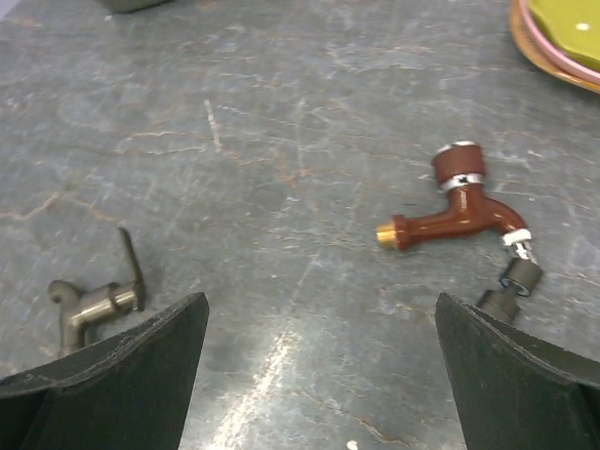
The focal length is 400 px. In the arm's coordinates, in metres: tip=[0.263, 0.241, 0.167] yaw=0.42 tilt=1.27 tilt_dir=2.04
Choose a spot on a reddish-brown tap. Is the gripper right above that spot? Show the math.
Reddish-brown tap: pixel (473, 212)
Spot straight below the gripper: (360, 357)
Gap right in the image ≈ 0.088 m
Gap up in the image ≈ 0.094 m
Image right, in the arm's axes = (cos(yaw), sin(yaw)) = (cos(0.42), sin(0.42)) = (0.913, 0.408)
Image up, in the arm's axes = (-sin(yaw), cos(yaw)) = (-0.408, 0.913)
Move = gap right × image right + gap up × image up = 0.088 × (0.913, 0.408) + 0.094 × (-0.408, 0.913) = (0.042, 0.122) m
Goal = tip + move = (0.263, 0.241) + (0.042, 0.122) = (0.305, 0.363) m
Distance to move = √(0.042² + 0.122²) = 0.129 m
Lined up (within 0.02 m)? 0.129 ≥ 0.02, so no
